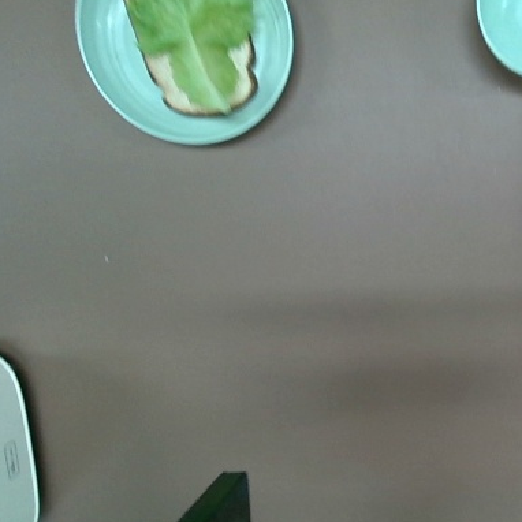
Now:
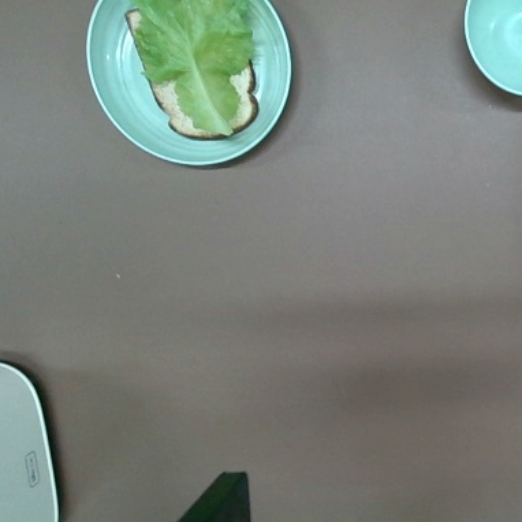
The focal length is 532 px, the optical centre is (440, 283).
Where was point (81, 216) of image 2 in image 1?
[67, 195]
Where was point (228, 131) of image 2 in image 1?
[226, 109]
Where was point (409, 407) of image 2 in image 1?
[408, 401]
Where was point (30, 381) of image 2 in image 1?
[11, 368]
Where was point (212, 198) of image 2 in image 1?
[207, 179]
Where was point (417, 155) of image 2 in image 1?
[422, 138]
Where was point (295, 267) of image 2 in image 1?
[293, 252]
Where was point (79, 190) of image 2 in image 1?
[66, 167]
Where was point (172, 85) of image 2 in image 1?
[167, 58]
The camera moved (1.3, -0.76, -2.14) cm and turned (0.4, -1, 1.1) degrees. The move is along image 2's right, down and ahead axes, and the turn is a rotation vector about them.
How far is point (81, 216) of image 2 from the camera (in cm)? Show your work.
Match in image 1: (67, 195)
Lens distortion: small
With the camera's turn undone = (67, 195) rotated by (-0.4, 1, -1.1) degrees = (80, 207)
Shift in y = 207 − 216 = -9 px, too small to triangulate
Estimated depth ≈ 57.1 cm
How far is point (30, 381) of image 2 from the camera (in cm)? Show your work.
Match in image 1: (11, 368)
Lens distortion: small
With the camera's turn undone = (11, 368) rotated by (-0.4, 1, -1.1) degrees = (27, 379)
Shift in x = 27 − 30 = -3 px, too small to triangulate
Estimated depth ≈ 59.3 cm
